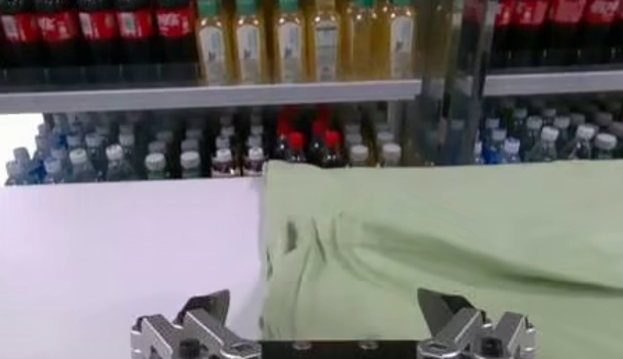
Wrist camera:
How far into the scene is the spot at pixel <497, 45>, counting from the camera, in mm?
Roughly 927 millimetres.
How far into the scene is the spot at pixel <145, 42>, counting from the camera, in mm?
Roughly 850 millimetres.
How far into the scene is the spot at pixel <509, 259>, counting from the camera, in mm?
Roughly 305 millimetres.
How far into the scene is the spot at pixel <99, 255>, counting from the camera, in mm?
Roughly 307 millimetres.
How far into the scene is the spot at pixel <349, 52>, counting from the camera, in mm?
Roughly 899 millimetres.
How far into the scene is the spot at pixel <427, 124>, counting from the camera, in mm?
Roughly 901 millimetres.
